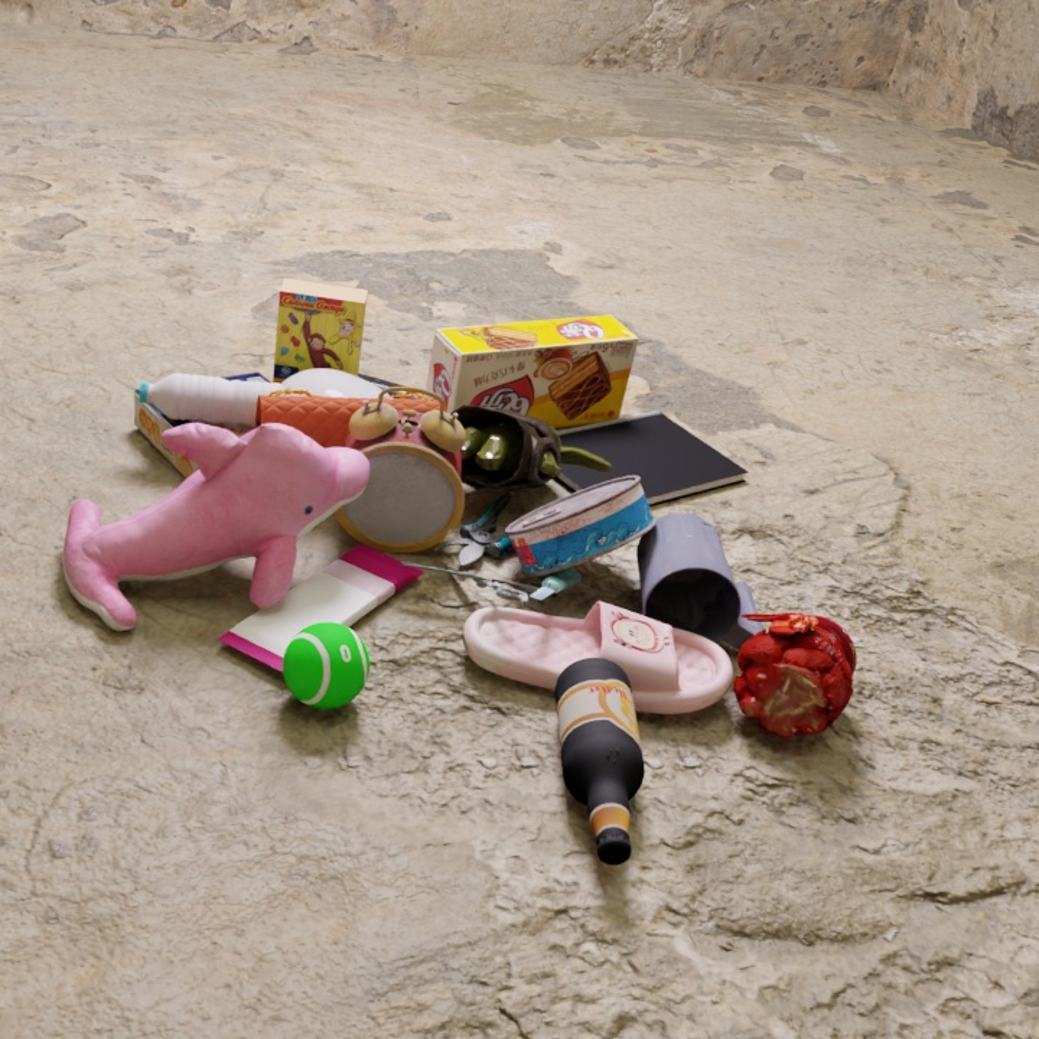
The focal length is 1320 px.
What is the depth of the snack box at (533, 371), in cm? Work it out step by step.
Edge pixels: (429, 384), (632, 371)
Real size parallel to the image plane: about 22.3 cm
Size in the image = sqrt((632 - 429)^2 + (384 - 371)^2) = 203 px
Distance = focal length * real size / size in the image = 1320 * 22.3 / 203 = 145.0 cm
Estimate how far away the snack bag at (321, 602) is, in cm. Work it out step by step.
Edge pixels: (244, 654), (396, 558)
Real size parallel to the image plane: about 15.0 cm
Size in the image = sqrt((396 - 244)^2 + (654 - 558)^2) = 180 px
Distance = focal length * real size / size in the image = 1320 * 15.0 / 180 = 110.0 cm
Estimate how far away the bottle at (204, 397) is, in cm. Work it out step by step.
Edge pixels: (148, 384), (271, 392)
Real size parallel to the image plane: about 11.8 cm
Size in the image = sqrt((271 - 148)^2 + (392 - 384)^2) = 123 px
Distance = focal length * real size / size in the image = 1320 * 11.8 / 123 = 126.6 cm
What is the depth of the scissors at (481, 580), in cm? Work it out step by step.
Edge pixels: (399, 562), (547, 598)
Real size parallel to the image plane: about 12.9 cm
Size in the image = sqrt((547 - 399)^2 + (598 - 562)^2) = 152 px
Distance = focal length * real size / size in the image = 1320 * 12.9 / 152 = 112.0 cm
